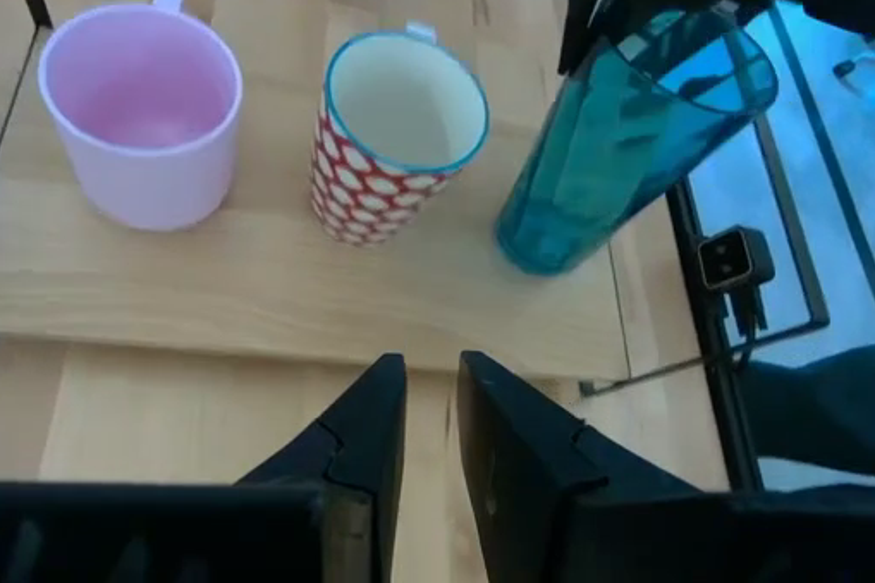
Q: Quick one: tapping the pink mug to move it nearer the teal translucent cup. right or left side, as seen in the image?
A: left
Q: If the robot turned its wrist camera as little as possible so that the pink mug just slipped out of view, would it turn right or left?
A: right
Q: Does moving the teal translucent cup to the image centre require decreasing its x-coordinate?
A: yes
